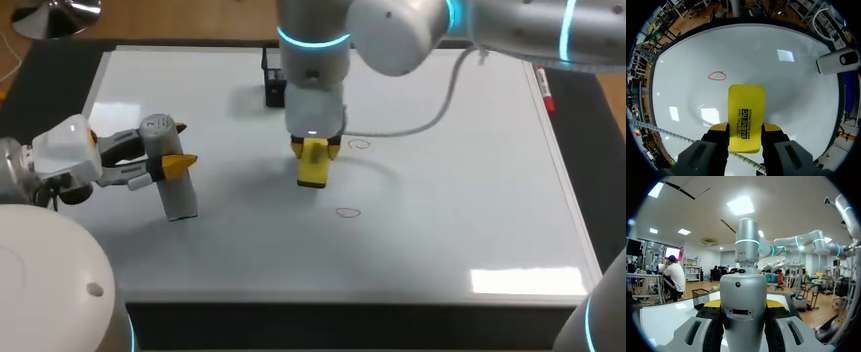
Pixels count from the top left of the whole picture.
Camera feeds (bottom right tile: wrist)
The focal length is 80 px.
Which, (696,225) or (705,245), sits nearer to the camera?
(696,225)

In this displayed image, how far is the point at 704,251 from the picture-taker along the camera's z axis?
497.1 cm

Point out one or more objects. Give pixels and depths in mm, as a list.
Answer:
- probe (743,312): 67 mm

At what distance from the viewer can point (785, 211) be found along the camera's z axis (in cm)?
156.7

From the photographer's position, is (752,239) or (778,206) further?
(778,206)

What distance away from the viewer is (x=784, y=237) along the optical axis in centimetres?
320.1

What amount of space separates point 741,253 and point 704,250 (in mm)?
5673

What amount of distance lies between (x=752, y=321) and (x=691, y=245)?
552.9 centimetres

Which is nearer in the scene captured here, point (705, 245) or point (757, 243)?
point (757, 243)

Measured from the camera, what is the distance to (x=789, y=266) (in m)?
1.649

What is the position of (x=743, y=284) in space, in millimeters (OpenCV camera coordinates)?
(-1, 16, 67)

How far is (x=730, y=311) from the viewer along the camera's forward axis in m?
0.069

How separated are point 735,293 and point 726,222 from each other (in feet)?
9.565

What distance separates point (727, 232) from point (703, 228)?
3.565ft

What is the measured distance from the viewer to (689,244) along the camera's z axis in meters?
3.890

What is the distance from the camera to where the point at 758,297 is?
69 millimetres

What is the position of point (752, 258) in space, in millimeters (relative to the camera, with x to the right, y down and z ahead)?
(25, -30, 277)

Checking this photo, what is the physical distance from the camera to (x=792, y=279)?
4.216 m
